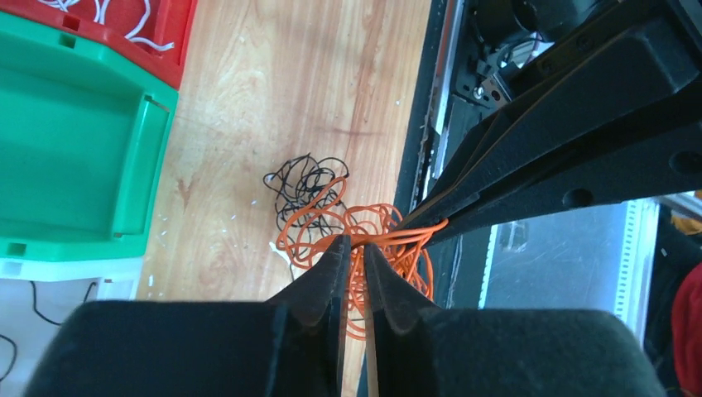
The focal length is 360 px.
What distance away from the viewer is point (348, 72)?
1.179 ft

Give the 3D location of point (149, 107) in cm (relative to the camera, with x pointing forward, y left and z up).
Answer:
(23.7, 13.9, 6.3)

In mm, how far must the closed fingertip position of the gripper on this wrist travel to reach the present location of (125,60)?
182

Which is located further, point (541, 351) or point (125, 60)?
point (125, 60)

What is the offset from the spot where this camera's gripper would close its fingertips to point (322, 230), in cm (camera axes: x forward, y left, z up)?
(19.6, 3.3, -0.9)

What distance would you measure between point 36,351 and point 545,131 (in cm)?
33.5

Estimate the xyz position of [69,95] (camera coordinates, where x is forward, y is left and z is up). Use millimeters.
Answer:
(249, 203, 75)

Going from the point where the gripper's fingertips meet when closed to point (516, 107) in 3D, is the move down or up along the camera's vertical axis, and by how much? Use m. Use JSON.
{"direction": "up", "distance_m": 0.060}

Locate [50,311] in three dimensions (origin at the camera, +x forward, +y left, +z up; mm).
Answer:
(246, 214, -76)

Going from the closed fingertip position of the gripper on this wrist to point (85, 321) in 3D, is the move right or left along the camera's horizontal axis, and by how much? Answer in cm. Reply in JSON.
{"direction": "left", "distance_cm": 2.5}

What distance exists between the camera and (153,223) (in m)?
0.278

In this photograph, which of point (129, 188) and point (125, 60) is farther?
point (129, 188)

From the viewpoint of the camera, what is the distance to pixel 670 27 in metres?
0.097

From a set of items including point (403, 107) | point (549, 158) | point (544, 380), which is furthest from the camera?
point (403, 107)

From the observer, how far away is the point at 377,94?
376 millimetres

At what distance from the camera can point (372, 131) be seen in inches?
14.73

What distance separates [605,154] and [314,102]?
0.268 meters

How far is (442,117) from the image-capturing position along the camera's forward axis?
1.386ft

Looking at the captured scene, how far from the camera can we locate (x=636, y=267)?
2.155 feet

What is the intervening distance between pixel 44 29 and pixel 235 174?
0.497ft

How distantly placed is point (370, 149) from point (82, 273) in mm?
261

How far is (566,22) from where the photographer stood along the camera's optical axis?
0.340m

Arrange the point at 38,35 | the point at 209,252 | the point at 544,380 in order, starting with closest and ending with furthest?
the point at 544,380 < the point at 38,35 < the point at 209,252

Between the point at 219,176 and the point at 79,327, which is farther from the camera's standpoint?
the point at 219,176

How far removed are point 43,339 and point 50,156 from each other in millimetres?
127

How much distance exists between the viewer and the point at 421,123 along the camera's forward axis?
1.340 feet

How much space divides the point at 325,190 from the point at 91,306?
305mm
